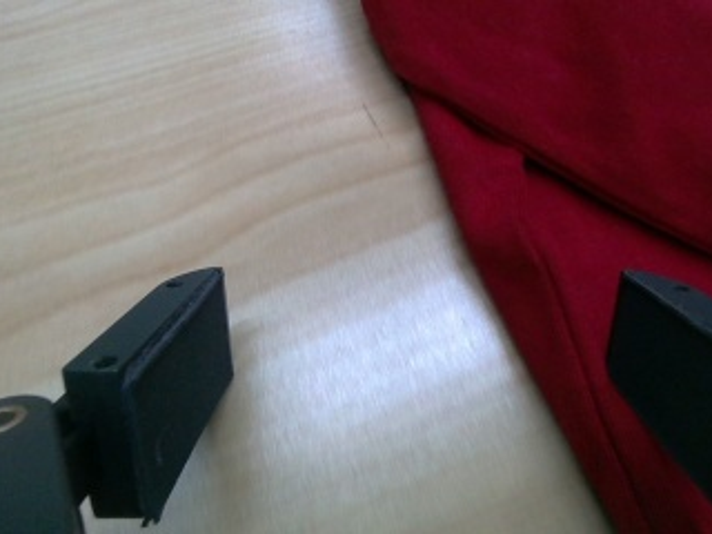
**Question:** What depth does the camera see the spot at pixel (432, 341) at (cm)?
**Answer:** 10.5 cm

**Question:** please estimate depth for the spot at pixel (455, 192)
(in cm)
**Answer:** 11.4 cm

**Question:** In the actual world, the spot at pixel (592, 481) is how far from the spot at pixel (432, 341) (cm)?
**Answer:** 4.0 cm

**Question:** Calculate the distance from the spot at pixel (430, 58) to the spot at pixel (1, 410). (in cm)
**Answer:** 12.1 cm

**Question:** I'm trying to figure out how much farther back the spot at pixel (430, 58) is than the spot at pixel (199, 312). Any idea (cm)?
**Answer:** 5.3 cm

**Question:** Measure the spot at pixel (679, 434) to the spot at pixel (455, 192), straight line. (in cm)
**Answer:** 6.6 cm

